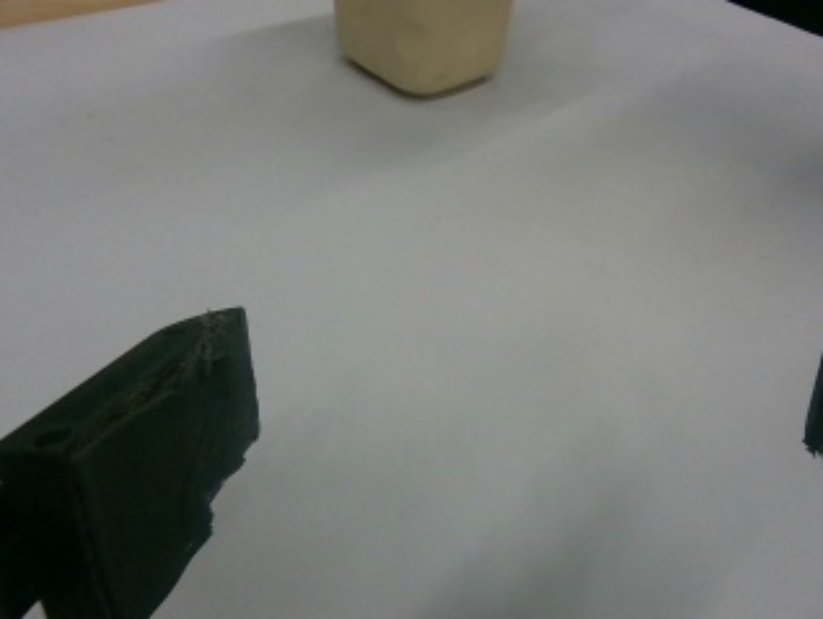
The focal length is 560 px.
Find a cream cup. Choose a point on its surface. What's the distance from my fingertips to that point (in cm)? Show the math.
Where the fingertips would meet: pixel (526, 348), depth ≈ 11.4 cm
Cream cup: pixel (423, 45), depth ≈ 29.1 cm
Forward = object depth - fingertip depth = 29.1 - 11.4 = 17.7 cm
Right of the fingertips ≈ -3.9 cm
Down from the fingertips ≈ -14.6 cm
Distance = √(forward² + right² + down²) = √(17.7² + (-3.9)² + (-14.6)²) = 23.3 cm
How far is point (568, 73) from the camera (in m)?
0.373
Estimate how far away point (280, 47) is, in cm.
33.9
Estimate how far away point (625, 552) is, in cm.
16.1
